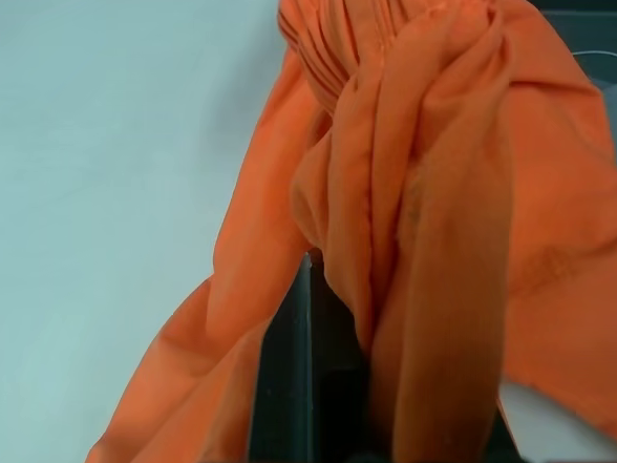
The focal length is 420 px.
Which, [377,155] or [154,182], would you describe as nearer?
[377,155]

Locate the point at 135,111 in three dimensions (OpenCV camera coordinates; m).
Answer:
(-0.113, -0.078, 0.269)

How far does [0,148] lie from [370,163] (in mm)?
293

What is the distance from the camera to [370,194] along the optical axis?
0.068m

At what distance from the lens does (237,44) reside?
0.288 meters

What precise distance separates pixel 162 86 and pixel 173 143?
0.052m

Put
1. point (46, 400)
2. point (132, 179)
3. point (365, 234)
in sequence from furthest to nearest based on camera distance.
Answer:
1. point (132, 179)
2. point (46, 400)
3. point (365, 234)

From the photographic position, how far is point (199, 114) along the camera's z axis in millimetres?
262

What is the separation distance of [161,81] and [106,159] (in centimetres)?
6.8

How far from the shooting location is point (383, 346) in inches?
2.54

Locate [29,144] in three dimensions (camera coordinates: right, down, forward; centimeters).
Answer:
(-18.2, -5.7, 26.6)

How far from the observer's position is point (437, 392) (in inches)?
2.48

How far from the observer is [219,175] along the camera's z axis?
0.239 m

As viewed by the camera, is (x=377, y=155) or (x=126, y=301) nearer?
(x=377, y=155)

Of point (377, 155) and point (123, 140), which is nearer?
point (377, 155)

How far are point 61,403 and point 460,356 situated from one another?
19.6 cm

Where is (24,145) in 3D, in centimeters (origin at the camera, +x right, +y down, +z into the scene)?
(-18.5, -5.6, 26.6)

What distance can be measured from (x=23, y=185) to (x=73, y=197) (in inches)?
1.51

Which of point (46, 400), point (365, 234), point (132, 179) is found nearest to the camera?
point (365, 234)

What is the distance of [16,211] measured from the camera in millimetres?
243

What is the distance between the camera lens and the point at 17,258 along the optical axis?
0.228 m

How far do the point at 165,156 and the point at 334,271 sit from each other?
0.680 ft

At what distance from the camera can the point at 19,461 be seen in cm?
18.0
